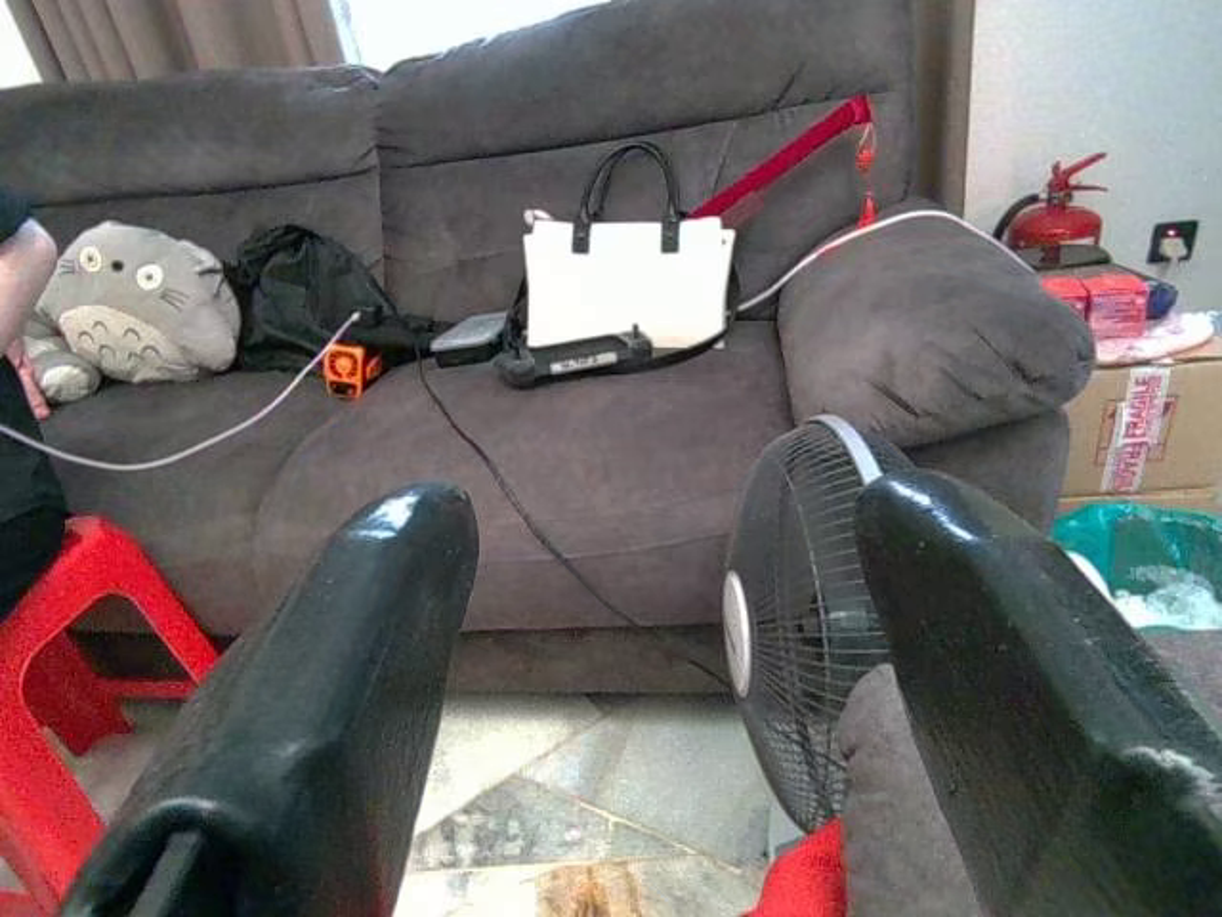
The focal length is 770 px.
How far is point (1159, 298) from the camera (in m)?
0.938
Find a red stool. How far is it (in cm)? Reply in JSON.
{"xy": [104, 564], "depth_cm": 87.1}
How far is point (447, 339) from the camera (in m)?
1.074
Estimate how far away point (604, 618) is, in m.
0.884
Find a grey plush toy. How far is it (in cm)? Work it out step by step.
Location: (138, 306)
Edges: (113, 222), (141, 380)
Size in pixels = √((141 − 113)² + (380 − 222)²) = 160 px
True size ≈ 24.8 cm
Distance = focal length × true size ÷ size in pixels = 770 × 24.8 ÷ 160 = 119.3 cm
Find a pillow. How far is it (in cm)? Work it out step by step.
Location: (919, 335)
Edges: (785, 366), (1049, 297)
Size in pixels = √((1049 − 785)² + (366 − 297)²) = 273 px
True size ≈ 26.7 cm
Distance = focal length × true size ÷ size in pixels = 770 × 26.7 ÷ 273 = 75.3 cm
